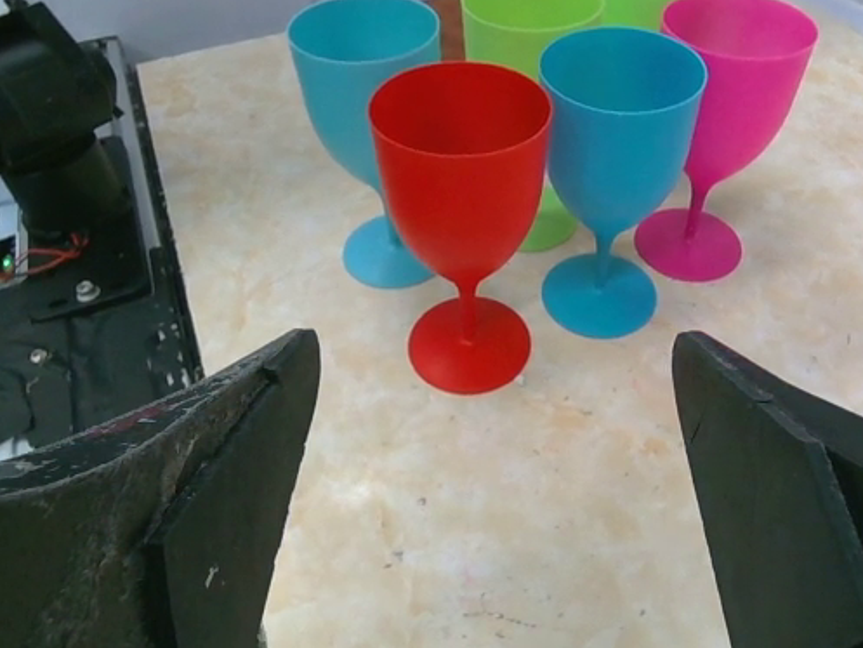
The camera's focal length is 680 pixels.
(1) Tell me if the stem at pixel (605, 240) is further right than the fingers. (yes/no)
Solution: yes
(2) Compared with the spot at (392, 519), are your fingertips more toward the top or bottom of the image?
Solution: top
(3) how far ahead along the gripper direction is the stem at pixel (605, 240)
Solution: 17.5 cm
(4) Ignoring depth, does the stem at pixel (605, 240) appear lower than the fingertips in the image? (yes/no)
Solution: no
